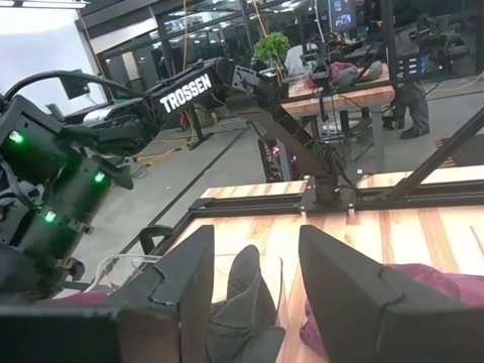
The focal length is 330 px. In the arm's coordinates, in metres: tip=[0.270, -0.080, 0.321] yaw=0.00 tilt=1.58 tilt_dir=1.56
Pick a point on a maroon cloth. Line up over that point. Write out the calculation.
Maroon cloth: pixel (479, 290)
Going straight down, the gripper lands: below the image
Offset right in the image ≈ 0.248 m
Offset up in the image ≈ 0.248 m
Image right, in the arm's axes = (cos(yaw), sin(yaw)) = (cos(0.00), sin(0.00)) = (1.000, 0.000)
Image up, in the arm's axes = (-sin(yaw), cos(yaw)) = (0.000, 1.000)
Move = offset right * image right + offset up * image up = 0.248 * (1.000, 0.000) + 0.248 * (0.000, 1.000) = (0.248, 0.248) m
Target = tip + move = (0.270, -0.080) + (0.248, 0.248) = (0.518, 0.168) m
Length of the move = sqrt(0.248^2 + 0.248^2) = 0.351 m
Already lined up (within 0.02 m)? 0.351 >= 0.02, so no
